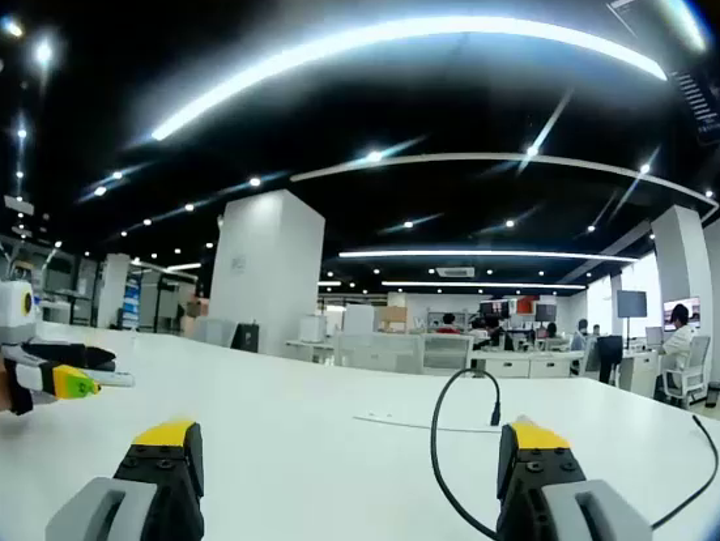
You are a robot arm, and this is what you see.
Along the camera's viewing axis, the white bench at 319,459 is 0.9 ft out.
Of the spot at 278,116 and the spot at 481,286, the more distant from the viewpoint is the spot at 481,286.
From the viewpoint of this photo, the spot at 217,77 is 5.8 ft away.
The spot at 362,149 appears at a camera distance of 9.9 ft.
Of the spot at 563,360 and the spot at 439,505, the camera is farther from the spot at 563,360.
